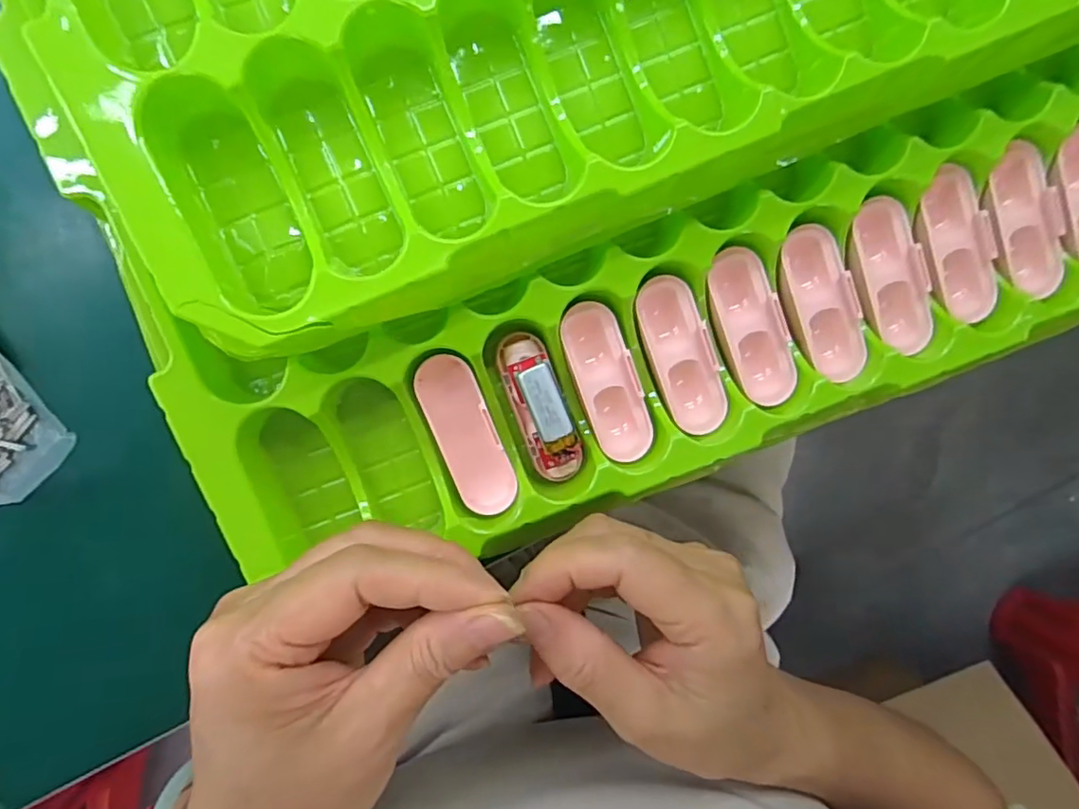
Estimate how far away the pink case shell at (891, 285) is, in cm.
24.0
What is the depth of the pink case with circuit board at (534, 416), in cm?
22.6
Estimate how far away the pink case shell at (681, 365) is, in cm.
23.5
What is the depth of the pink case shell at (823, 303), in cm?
24.1
